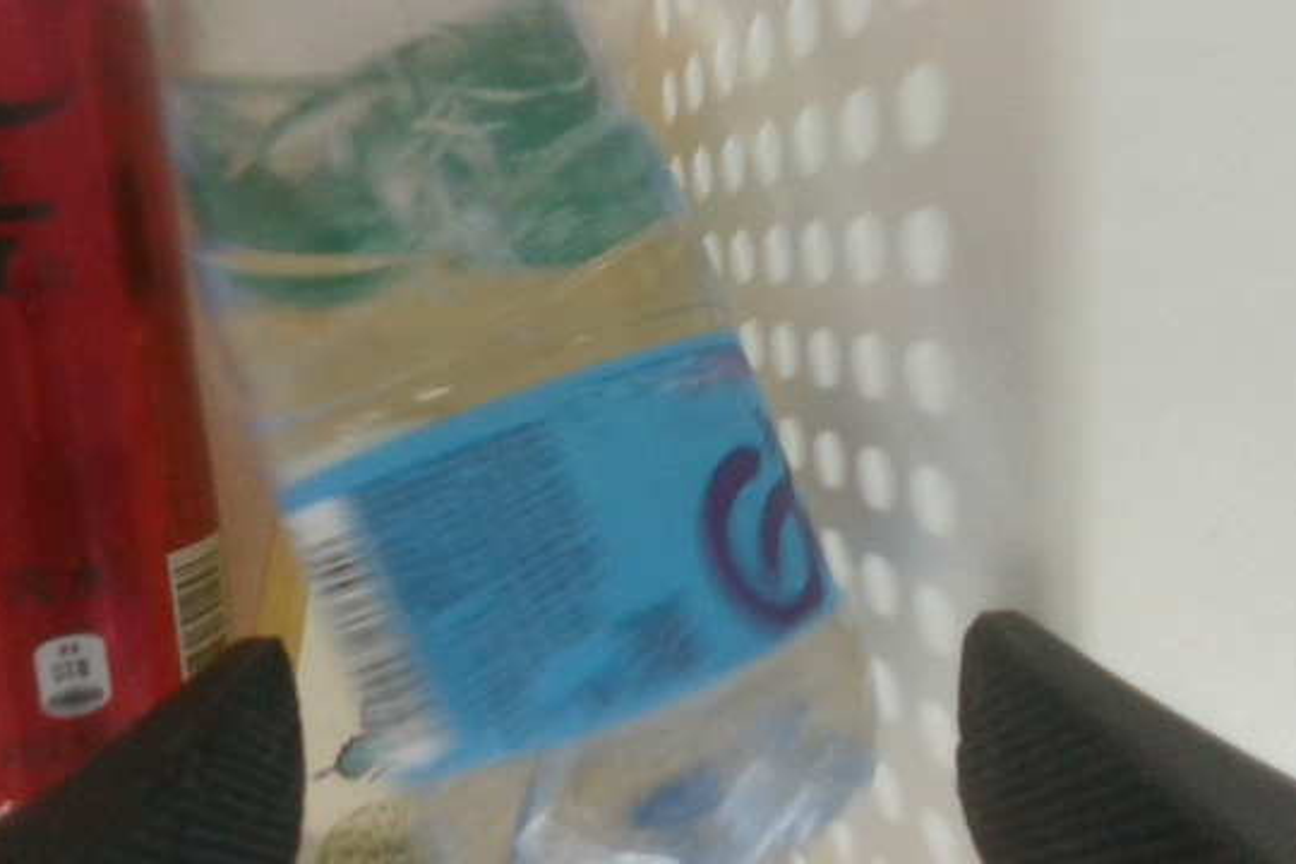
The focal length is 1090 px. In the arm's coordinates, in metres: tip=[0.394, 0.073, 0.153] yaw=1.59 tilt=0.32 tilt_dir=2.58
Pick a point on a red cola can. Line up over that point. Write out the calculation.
Red cola can: pixel (3, 387)
Where the gripper would land: (579, 616)
Offset right in the picture ≈ -0.083 m
Offset up in the picture ≈ 0.037 m
Picture right, in the arm's axes = (cos(yaw), sin(yaw)) = (cos(1.59), sin(1.59)) = (-0.019, 1.000)
Picture up, in the arm's axes = (-sin(yaw), cos(yaw)) = (-1.000, -0.019)
Move = offset right × picture right + offset up × picture up = -0.083 × (-0.019, 1.000) + 0.037 × (-1.000, -0.019) = (-0.035, -0.084) m
Goal = tip + move = (0.394, 0.073) + (-0.035, -0.084) = (0.359, -0.011) m
Length of the move = √((-0.035)² + (-0.084)²) = 0.091 m
Lined up already (within 0.02 m)? 0.091 ≥ 0.02, so no
